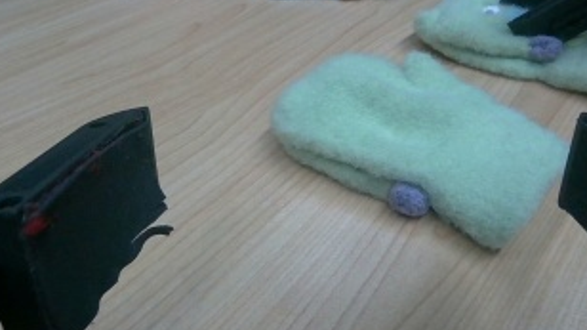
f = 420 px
Along a one-metre shelf, which could you line up fewer of, end to end: the purple pompom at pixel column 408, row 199 or the fluffy pale-green fleece mitten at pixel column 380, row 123?
=> The fluffy pale-green fleece mitten
After mirroring the image top-to-bottom, which would appear higher, the purple pompom or the fluffy pale-green fleece mitten?
=> The purple pompom
To describe the purple pompom compared to the fluffy pale-green fleece mitten in real life, which word is accurate, bigger or smaller?
=> Smaller
